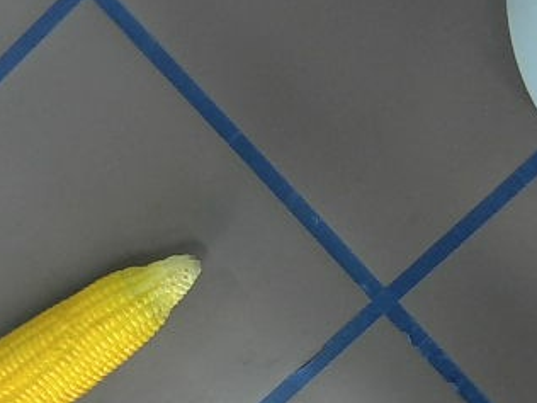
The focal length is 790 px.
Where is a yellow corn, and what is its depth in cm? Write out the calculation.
Position in the image: (11, 390)
Endpoints: (30, 321), (81, 395)
Size in the image = √((81 − 30)² + (395 − 321)²) = 90 px
Physical size ≈ 4.8 cm
Depth = focal length × physical size ÷ size in the image = 790 × 4.8 ÷ 90 = 42.1 cm
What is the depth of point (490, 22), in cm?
41.8
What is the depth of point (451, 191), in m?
0.425
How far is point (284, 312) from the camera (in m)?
0.436
